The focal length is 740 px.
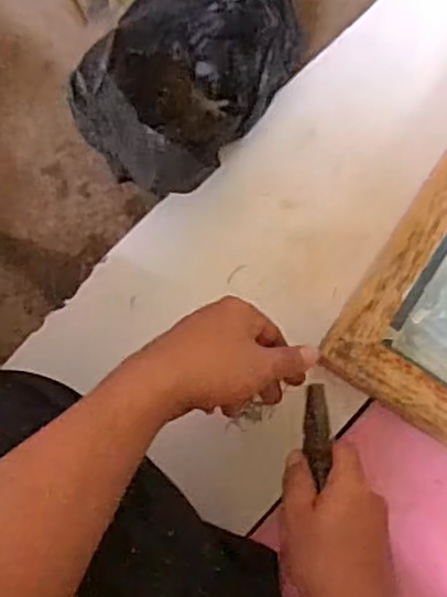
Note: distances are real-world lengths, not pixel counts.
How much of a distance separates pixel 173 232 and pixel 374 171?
0.592 feet

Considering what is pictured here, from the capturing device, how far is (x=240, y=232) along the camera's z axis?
0.634m

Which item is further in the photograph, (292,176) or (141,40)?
(292,176)

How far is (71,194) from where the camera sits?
66.8 centimetres

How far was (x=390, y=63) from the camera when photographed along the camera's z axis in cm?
65.7

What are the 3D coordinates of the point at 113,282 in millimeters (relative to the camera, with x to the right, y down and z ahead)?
(-93, -13, 623)

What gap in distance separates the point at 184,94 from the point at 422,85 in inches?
8.25

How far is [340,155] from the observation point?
645 millimetres

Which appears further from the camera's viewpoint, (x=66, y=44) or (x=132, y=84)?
(x=66, y=44)

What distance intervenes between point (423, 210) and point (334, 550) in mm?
275

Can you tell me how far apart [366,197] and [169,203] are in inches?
6.62

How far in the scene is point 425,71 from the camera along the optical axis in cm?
65.9

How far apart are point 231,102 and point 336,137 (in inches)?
3.75

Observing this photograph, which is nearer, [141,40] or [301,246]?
[141,40]

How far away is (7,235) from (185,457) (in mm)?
256

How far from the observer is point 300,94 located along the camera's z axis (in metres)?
0.647

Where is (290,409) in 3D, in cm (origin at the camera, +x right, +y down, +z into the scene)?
(5.6, 9.3, 61.4)

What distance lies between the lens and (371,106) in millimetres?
652

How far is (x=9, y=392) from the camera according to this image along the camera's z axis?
19.03 inches

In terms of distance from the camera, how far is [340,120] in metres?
0.647

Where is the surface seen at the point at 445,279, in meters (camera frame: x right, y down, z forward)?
(0.184, -0.015, 0.620)
